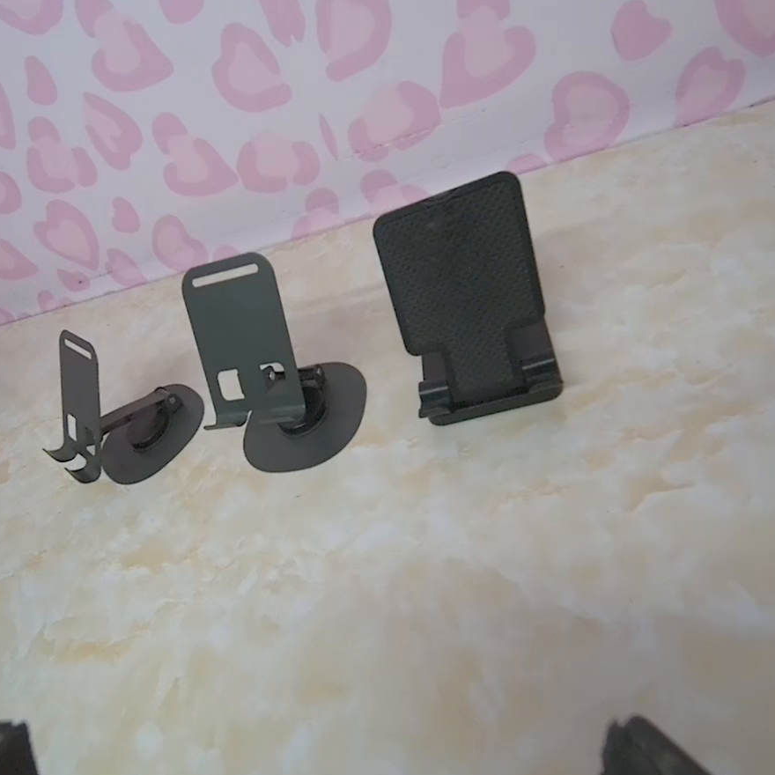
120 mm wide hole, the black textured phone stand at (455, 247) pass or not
Yes.

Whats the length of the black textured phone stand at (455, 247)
104 mm.

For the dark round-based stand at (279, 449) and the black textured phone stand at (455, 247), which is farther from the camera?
It's the dark round-based stand.

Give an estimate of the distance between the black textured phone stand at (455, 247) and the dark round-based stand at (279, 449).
151 mm or so.

